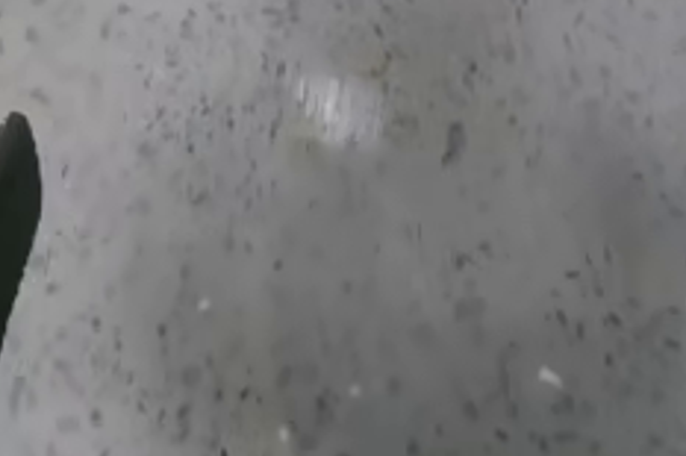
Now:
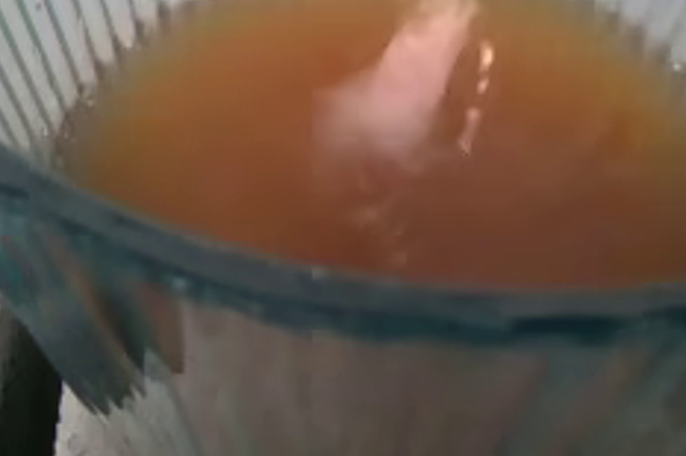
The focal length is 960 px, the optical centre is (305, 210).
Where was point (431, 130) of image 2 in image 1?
out of view
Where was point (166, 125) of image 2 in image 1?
out of view
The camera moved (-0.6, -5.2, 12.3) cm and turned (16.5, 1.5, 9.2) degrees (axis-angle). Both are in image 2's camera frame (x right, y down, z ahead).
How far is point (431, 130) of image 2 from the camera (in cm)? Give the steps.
In image 1: out of view, so can't triangulate
Depth by eye ≈ 12.1 cm
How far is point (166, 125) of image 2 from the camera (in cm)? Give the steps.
In image 1: out of view, so can't triangulate
Depth by eye ≈ 11.9 cm
